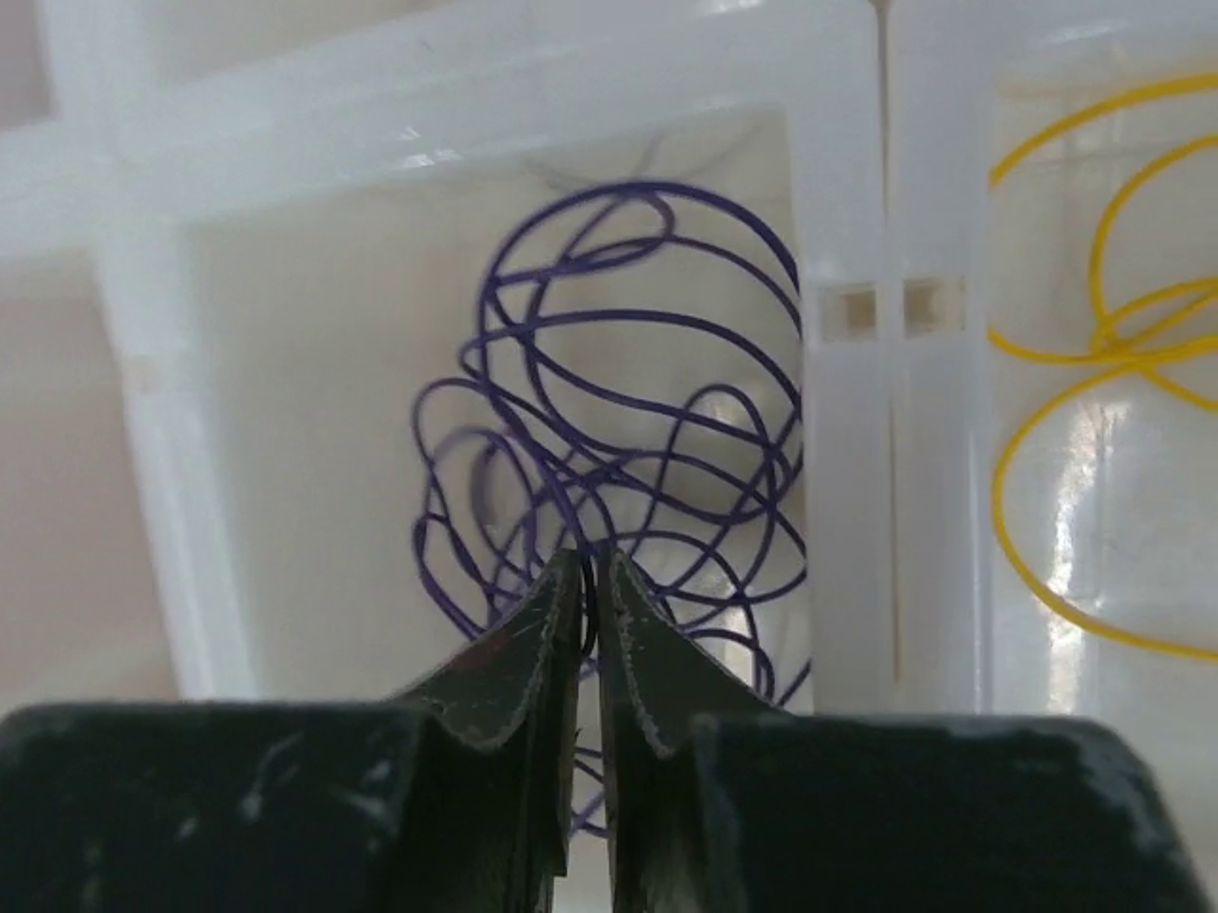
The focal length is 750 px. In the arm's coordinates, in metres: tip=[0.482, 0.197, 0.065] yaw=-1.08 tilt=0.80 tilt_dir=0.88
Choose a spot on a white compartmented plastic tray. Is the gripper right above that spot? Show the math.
White compartmented plastic tray: pixel (235, 185)
Where the gripper would land: (640, 529)
Offset right in the picture ≈ -0.043 m
Offset up in the picture ≈ 0.067 m
Picture right, in the arm's axes = (cos(yaw), sin(yaw)) = (cos(-1.08), sin(-1.08)) = (0.471, -0.882)
Picture up, in the arm's axes = (-sin(yaw), cos(yaw)) = (0.882, 0.471)
Move = offset right × picture right + offset up × picture up = -0.043 × (0.471, -0.882) + 0.067 × (0.882, 0.471) = (0.039, 0.069) m
Target = tip + move = (0.482, 0.197) + (0.039, 0.069) = (0.521, 0.266) m
Distance to move = √(0.039² + 0.069²) = 0.079 m
Lined up (within 0.02 m)? 0.079 ≥ 0.02, so no
